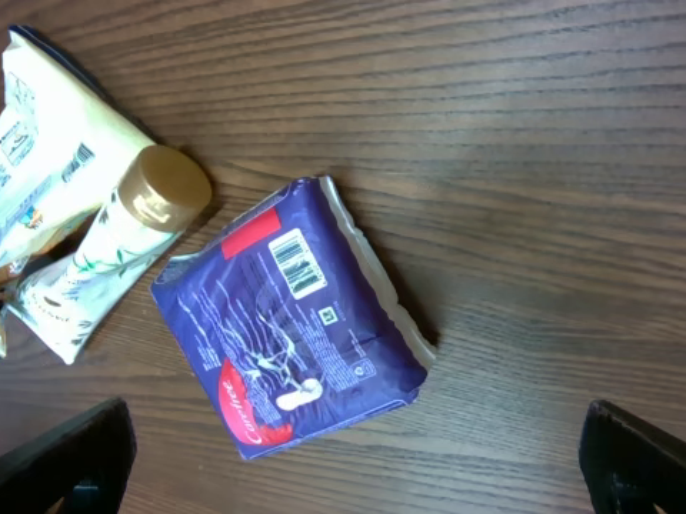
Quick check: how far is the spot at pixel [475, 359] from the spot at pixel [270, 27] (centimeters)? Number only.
22.8
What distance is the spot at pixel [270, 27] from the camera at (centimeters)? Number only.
26.7
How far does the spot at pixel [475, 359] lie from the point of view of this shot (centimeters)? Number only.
27.4
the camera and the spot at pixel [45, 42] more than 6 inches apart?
Yes.
